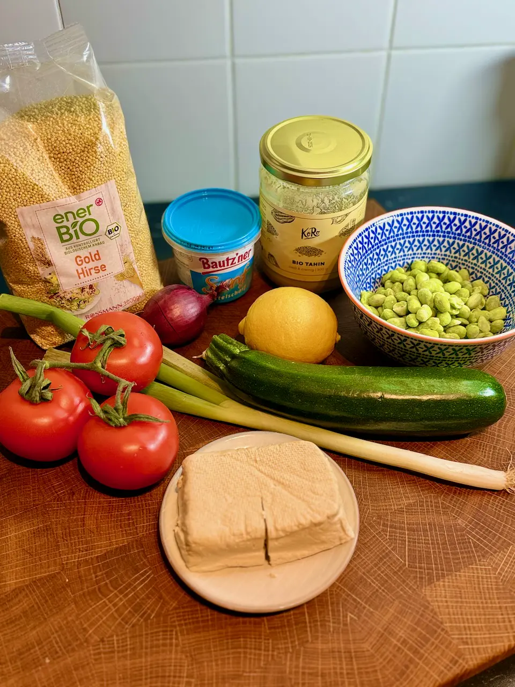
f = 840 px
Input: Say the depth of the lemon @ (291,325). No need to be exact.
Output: 60cm.
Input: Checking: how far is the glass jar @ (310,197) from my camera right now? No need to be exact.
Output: 62cm.
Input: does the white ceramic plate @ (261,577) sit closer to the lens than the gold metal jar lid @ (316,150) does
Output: Yep.
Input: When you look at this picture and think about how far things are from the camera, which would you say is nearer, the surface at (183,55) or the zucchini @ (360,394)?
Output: The zucchini @ (360,394).
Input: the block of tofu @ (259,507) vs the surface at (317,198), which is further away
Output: The surface at (317,198).
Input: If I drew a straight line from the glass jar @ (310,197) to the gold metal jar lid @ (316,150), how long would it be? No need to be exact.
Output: 4cm.
